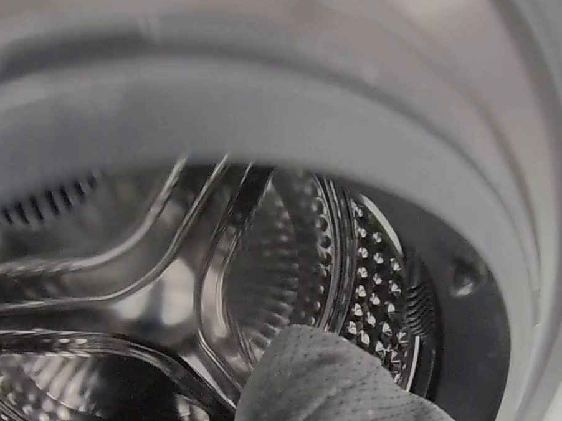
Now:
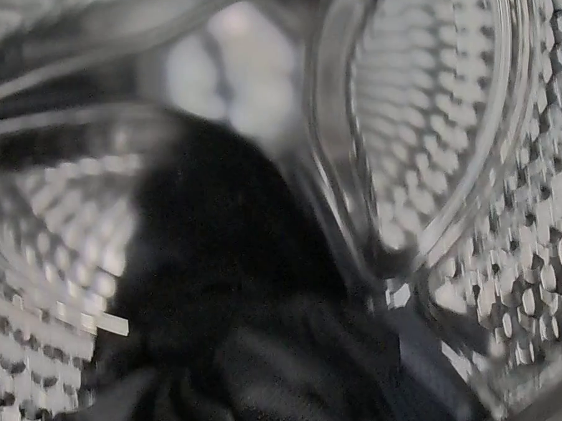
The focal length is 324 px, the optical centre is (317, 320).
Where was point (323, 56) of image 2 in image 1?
[201, 286]
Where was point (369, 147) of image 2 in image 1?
[237, 326]
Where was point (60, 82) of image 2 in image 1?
[47, 303]
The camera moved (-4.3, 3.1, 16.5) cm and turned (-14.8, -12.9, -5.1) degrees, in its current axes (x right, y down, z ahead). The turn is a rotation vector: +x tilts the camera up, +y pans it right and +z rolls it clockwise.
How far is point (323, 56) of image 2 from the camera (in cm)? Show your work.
Match in image 1: (201, 286)
Lens distortion: too large to triangulate
Depth ≈ 16.4 cm
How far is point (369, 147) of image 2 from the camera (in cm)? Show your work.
Match in image 1: (237, 326)
Lens distortion: too large to triangulate
Depth ≈ 22.4 cm
